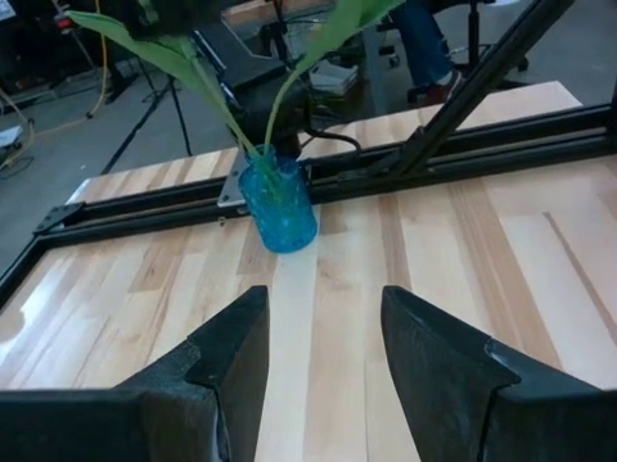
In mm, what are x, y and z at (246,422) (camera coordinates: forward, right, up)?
(76, -12, -36)

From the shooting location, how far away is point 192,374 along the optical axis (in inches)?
2.41

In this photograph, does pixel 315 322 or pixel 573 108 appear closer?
pixel 315 322

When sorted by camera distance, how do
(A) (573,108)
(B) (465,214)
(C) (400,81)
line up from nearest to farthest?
(B) (465,214), (A) (573,108), (C) (400,81)

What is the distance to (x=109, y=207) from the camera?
59.3cm

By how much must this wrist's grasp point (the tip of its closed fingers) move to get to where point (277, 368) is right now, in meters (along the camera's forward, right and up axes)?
(0.229, -0.031, -0.093)

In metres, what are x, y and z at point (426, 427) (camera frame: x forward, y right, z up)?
(0.081, 0.023, -0.038)

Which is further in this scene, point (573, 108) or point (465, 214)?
point (573, 108)

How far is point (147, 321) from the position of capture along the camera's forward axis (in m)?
0.42

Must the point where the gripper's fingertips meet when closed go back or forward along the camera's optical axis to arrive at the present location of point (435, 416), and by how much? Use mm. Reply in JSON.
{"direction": "back", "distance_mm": 33}

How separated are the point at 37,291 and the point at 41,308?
39 mm

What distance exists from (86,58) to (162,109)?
1.78 m

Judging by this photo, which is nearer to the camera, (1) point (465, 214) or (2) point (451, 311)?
(2) point (451, 311)

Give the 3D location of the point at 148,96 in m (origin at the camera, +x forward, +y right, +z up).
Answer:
(3.988, -1.566, 1.312)

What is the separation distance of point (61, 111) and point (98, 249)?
4.75 m

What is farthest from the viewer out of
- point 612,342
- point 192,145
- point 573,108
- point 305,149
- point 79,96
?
point 79,96

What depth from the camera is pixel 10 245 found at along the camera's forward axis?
2.39m

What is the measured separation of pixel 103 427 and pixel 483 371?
0.174 ft

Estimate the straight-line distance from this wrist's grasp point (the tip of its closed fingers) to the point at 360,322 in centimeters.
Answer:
25.4

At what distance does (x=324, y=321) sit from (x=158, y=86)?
4.36 meters

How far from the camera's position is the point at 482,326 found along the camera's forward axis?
1.065 feet

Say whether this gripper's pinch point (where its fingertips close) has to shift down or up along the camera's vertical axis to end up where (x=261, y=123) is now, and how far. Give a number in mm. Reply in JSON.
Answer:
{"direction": "up", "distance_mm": 124}

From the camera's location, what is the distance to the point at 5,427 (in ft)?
0.11

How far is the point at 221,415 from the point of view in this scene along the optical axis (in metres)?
0.06

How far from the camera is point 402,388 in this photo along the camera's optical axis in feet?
0.30

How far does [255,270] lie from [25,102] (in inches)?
209.26

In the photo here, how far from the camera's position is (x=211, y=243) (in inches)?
19.40
